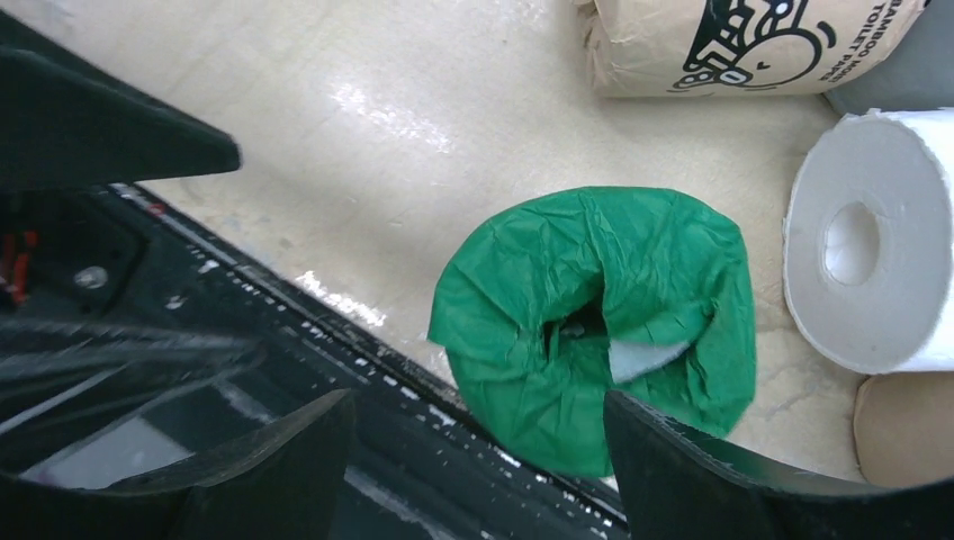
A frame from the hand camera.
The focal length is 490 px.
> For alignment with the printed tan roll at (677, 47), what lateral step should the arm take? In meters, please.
right 0.082 meters
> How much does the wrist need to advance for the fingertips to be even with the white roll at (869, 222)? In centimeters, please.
8.1 centimeters
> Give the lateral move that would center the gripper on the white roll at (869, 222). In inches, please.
right 6.5 inches
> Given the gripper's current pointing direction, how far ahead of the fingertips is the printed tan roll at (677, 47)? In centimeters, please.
12.3 centimeters
